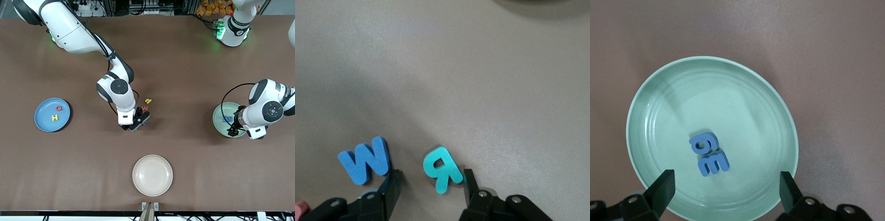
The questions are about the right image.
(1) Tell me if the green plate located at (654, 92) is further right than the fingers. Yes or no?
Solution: No.
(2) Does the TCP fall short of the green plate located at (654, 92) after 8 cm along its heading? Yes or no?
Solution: No.
